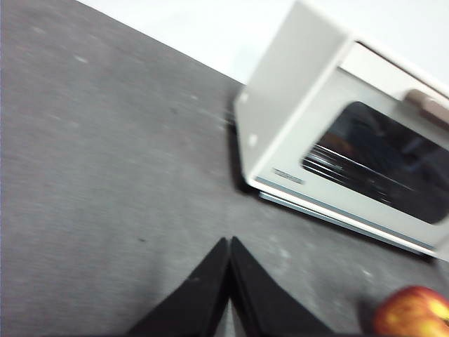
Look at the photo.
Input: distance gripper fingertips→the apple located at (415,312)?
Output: 24.3cm
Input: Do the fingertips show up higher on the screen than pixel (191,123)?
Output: no
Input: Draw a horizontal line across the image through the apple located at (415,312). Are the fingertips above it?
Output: yes
